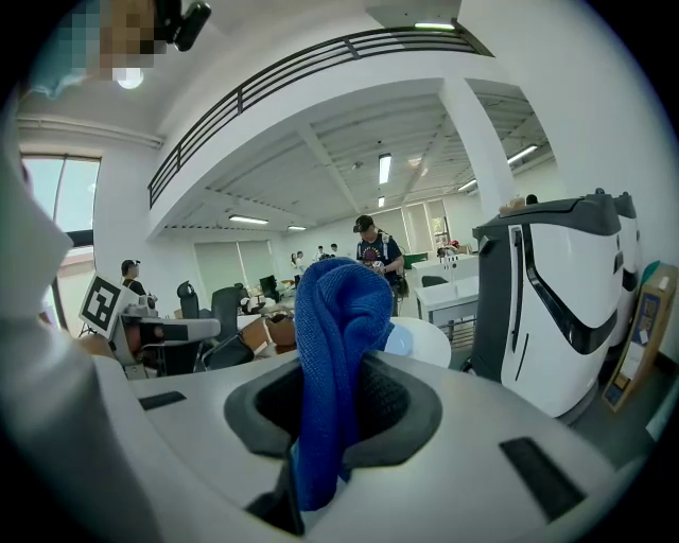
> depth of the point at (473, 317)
106.6 centimeters
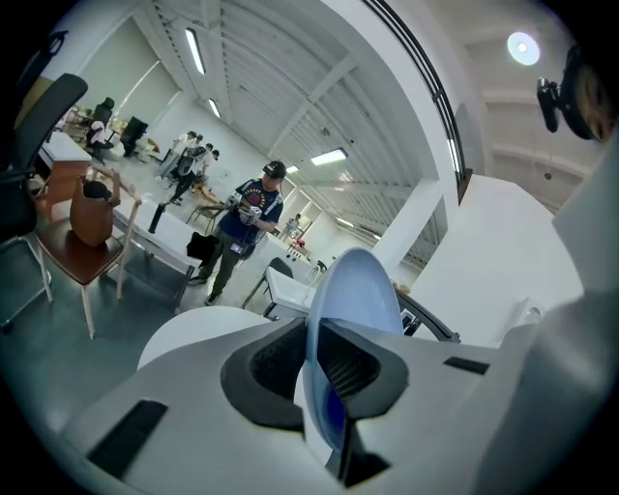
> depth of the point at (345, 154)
199.9 centimeters
